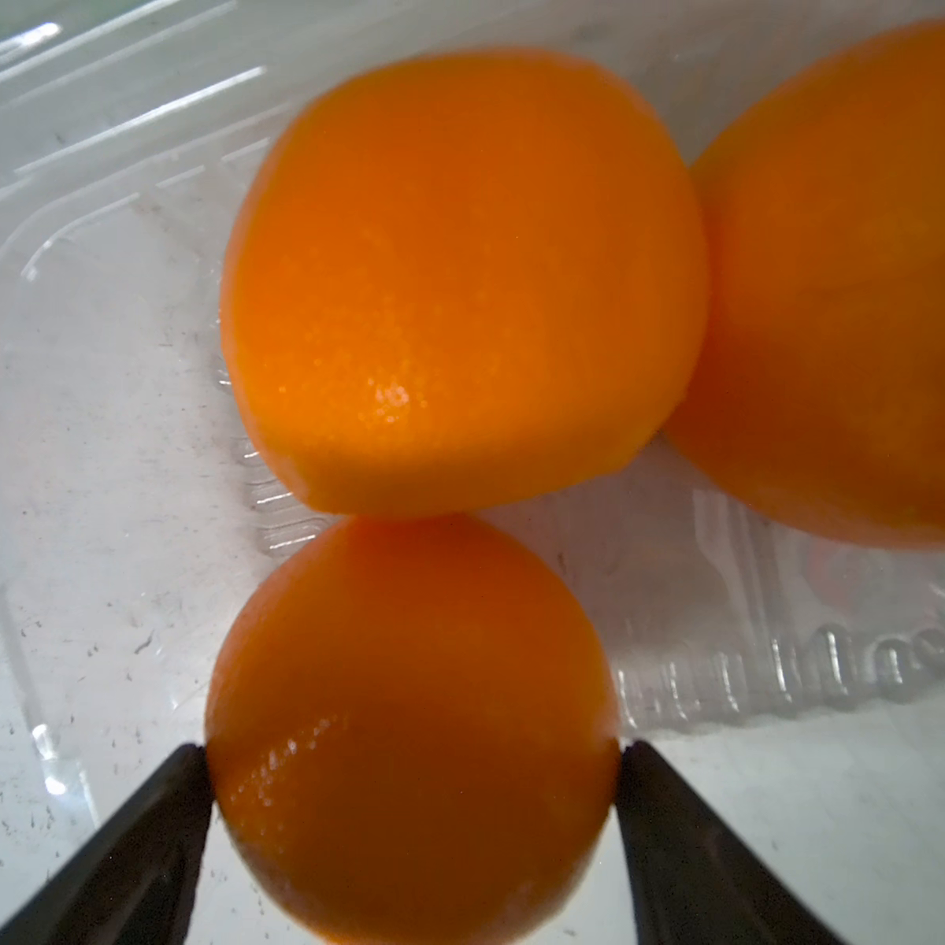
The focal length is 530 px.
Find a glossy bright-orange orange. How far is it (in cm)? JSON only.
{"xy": [410, 726], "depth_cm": 7.8}
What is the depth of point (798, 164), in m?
0.071
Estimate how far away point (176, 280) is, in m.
0.144
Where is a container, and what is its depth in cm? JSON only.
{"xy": [84, 126], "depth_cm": 14.3}
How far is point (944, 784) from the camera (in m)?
0.124
